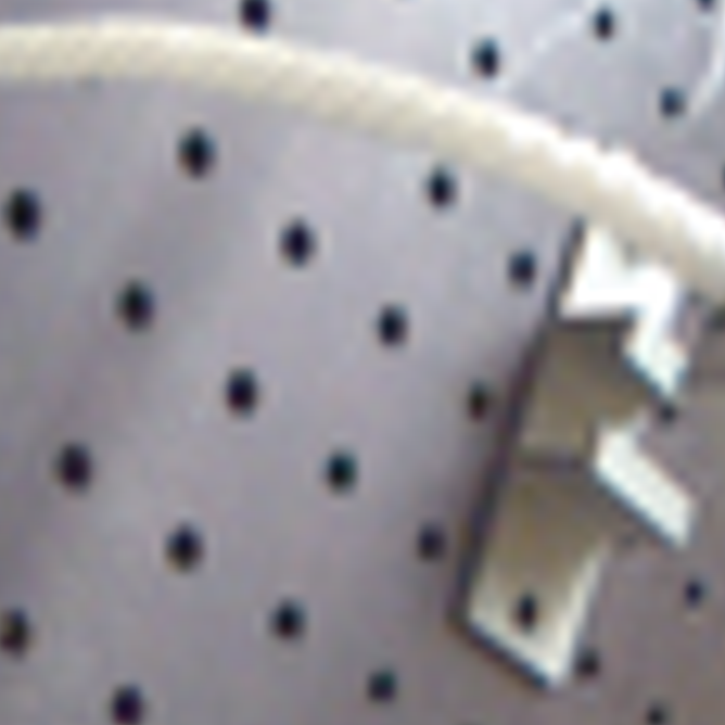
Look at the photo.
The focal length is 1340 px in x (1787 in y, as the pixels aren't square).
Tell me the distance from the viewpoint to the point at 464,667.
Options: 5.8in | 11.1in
11.1in
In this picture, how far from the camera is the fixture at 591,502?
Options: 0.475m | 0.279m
0.279m
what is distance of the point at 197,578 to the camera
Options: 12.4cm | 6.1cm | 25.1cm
25.1cm
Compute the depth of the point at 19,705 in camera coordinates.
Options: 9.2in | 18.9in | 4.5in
9.2in
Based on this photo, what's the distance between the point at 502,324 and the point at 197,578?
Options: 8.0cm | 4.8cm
8.0cm
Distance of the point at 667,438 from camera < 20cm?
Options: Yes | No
No
